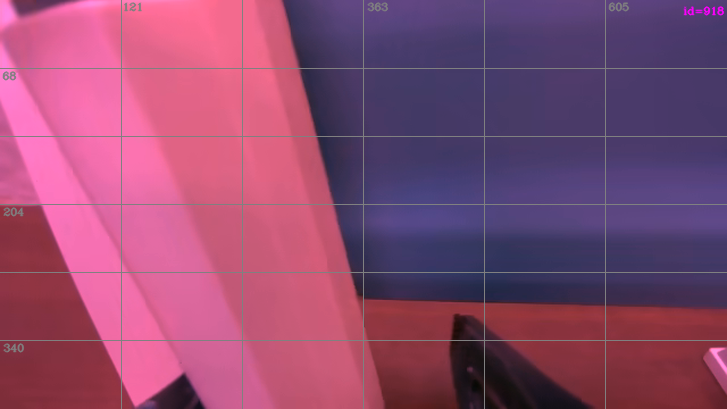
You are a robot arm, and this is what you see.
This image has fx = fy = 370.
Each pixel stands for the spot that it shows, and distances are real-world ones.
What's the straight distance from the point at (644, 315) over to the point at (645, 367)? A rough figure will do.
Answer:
Roughly 5 cm
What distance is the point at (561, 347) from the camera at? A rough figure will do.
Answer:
Roughly 29 cm
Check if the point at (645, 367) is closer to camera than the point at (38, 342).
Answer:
Yes
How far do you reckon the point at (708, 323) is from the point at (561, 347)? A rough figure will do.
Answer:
Roughly 12 cm
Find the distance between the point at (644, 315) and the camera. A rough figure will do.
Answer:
Roughly 30 cm
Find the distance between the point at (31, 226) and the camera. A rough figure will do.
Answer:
Roughly 49 cm
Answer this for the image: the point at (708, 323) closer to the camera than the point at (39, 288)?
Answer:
Yes
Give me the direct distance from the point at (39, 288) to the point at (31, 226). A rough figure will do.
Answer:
Roughly 14 cm
